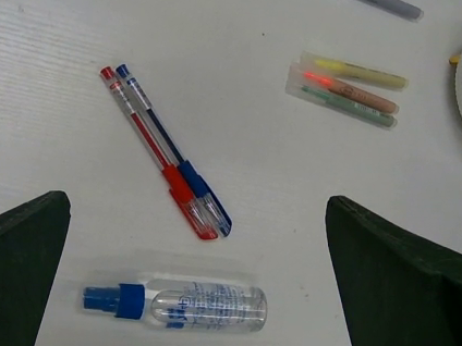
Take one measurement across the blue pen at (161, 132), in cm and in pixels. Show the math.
Actual size ~ 14.6 cm
Opposite edges: (117, 68), (229, 230)
Apparent size = sqrt((229 - 117)**2 + (230 - 68)**2) = 197 px
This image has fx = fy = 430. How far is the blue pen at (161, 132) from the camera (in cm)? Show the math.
Depth = focal length * actual size / apparent size = 430 * 14.6 / 197 = 31.9 cm
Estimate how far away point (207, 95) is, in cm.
33.6
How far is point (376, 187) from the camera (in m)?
0.391
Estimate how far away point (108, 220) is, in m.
0.298
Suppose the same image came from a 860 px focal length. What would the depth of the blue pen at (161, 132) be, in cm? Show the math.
Depth = focal length * actual size / apparent size = 860 * 14.6 / 197 = 63.7 cm
